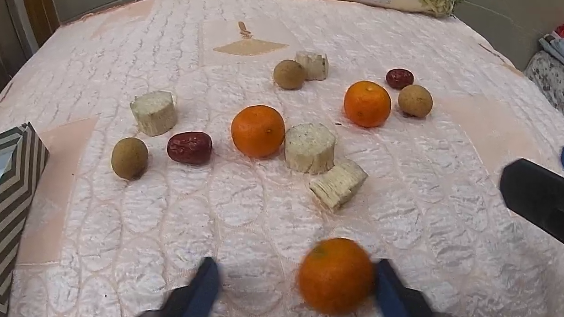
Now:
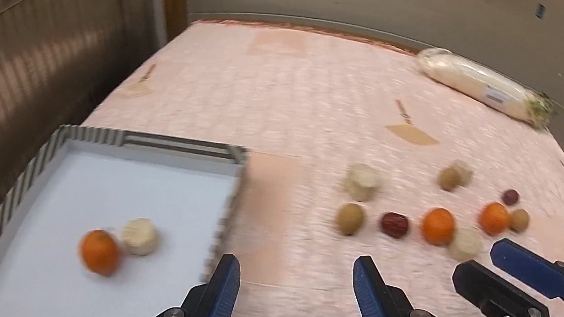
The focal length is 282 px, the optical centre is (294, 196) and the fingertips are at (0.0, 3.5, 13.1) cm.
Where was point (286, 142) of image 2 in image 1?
[94, 103]
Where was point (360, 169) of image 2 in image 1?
[147, 97]
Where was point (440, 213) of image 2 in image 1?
[250, 112]
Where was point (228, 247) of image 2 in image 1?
[22, 231]
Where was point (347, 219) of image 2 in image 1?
[119, 159]
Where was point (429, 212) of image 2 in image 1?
[236, 116]
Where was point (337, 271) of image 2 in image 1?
[112, 228]
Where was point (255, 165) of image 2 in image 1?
[56, 139]
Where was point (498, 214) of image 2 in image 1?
[366, 93]
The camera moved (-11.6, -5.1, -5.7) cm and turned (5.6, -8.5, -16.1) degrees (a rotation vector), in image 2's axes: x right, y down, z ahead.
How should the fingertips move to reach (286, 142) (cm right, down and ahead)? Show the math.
Same point in image 1: (94, 103)
Lens distortion: too large to triangulate
Estimated depth ≈ 29.0 cm
Right of the camera = (x − centre x) × depth ÷ focal length = (286 − 294) × 29.0 ÷ 282 = -0.8 cm
Down from the camera = (y − centre y) × depth ÷ focal length = (142 − 196) × 29.0 ÷ 282 = -5.6 cm
From the fingertips = (right, down, depth) − fingertips = (-0.8, -5.6, 29.0) − (0.0, 3.5, 13.1) = (-0.8, -9.1, 15.9) cm
Between the fingers? no
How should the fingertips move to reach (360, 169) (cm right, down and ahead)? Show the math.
Same point in image 1: (147, 97)
Lens distortion: too large to triangulate
Estimated depth ≈ 25.1 cm
Right of the camera = (x − centre x) × depth ÷ focal length = (360 − 294) × 25.1 ÷ 282 = 5.9 cm
Down from the camera = (y − centre y) × depth ÷ focal length = (169 − 196) × 25.1 ÷ 282 = -2.4 cm
From the fingertips = (right, down, depth) − fingertips = (5.9, -2.4, 25.1) − (0.0, 3.5, 13.1) = (5.9, -5.9, 12.0) cm
Between the fingers? no
